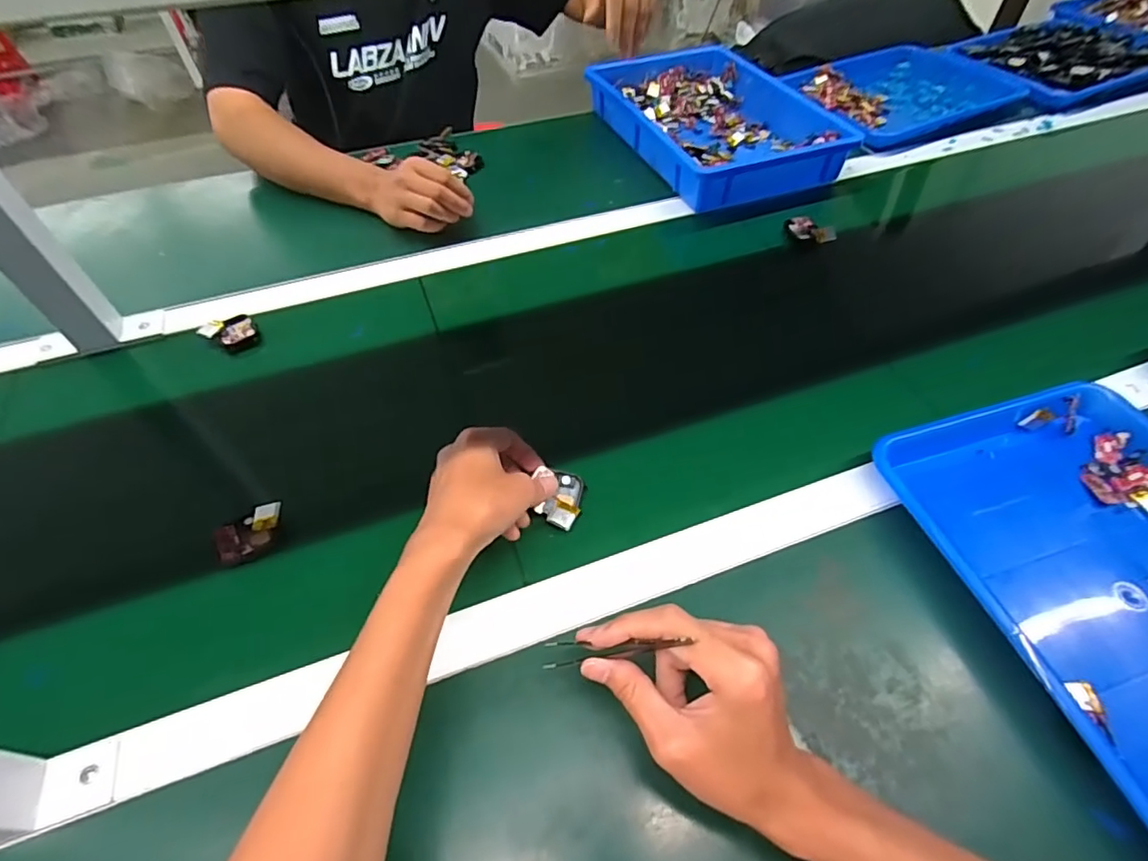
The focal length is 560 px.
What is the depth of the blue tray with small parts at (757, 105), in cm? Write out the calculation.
Edges: (608, 61), (812, 191)
Real span ≈ 34.7 cm
Span in the image = √((812 - 608)² + (191 - 61)²) = 242 px
Distance from the camera = focal length × real span / span in the image = 560 × 34.7 / 242 = 80.3 cm
